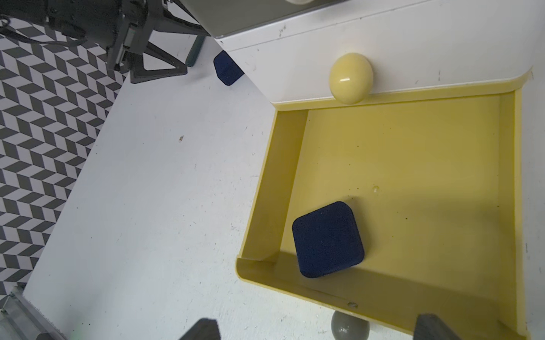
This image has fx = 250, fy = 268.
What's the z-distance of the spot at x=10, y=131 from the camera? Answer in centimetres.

It's about 55.5 cm away.

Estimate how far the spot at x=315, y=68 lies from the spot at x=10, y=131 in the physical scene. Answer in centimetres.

Around 65.3 cm.

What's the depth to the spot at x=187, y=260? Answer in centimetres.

The depth is 33.0 cm.

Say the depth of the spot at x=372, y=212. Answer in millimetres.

Close to 222 mm.

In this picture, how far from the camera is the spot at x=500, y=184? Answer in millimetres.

173 mm.

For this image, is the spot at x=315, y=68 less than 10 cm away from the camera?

No

